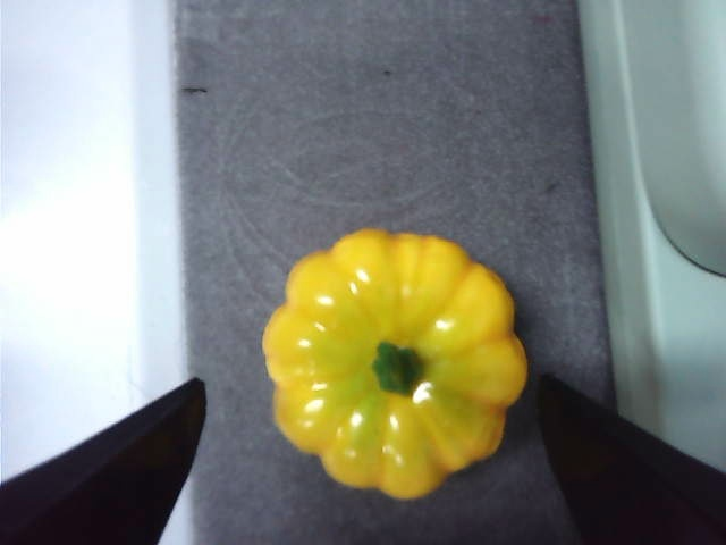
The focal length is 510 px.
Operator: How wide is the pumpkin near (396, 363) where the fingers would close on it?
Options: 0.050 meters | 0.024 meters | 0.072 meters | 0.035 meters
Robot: 0.072 meters
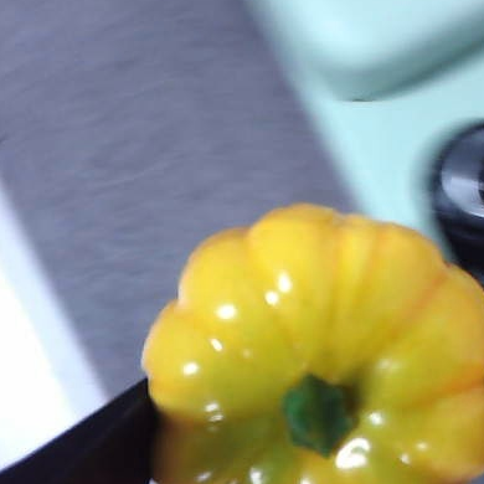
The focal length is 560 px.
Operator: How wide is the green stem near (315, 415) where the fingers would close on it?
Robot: 0.013 meters
